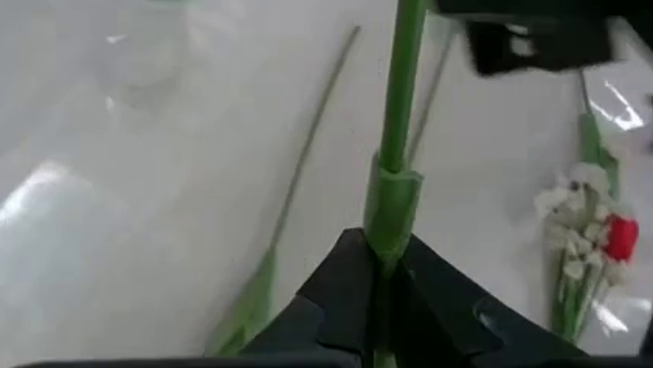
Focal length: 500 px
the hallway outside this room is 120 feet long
Depth of the point @ (386,202) from the viewer, in cm? Roughly is fine. Say it as you would aloud.
Answer: nine centimetres
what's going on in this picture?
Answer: a black gripper is holding a green stem over a shiny whitish surface, with another stem and a small bunch of flowers lying nearby.
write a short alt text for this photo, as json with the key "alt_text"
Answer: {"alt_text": "black gripper holding a green stem above a pale, shiny surface with flowers on it"}
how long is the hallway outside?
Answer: 120 feet
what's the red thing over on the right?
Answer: it looks like a red flower in among some white ones.
